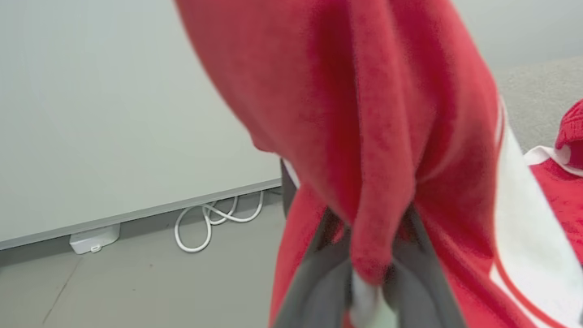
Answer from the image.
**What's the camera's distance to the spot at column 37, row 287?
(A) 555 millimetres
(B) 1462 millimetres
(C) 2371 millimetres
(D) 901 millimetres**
D

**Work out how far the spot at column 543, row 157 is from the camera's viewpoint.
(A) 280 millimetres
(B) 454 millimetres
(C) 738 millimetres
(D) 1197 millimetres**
A

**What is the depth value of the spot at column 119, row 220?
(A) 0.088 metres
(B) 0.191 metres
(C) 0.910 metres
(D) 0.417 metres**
C

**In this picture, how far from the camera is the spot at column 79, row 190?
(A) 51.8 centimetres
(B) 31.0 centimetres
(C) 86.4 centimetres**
C

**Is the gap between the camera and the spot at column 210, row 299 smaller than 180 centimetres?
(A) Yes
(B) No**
A

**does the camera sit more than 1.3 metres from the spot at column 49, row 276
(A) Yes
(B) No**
B

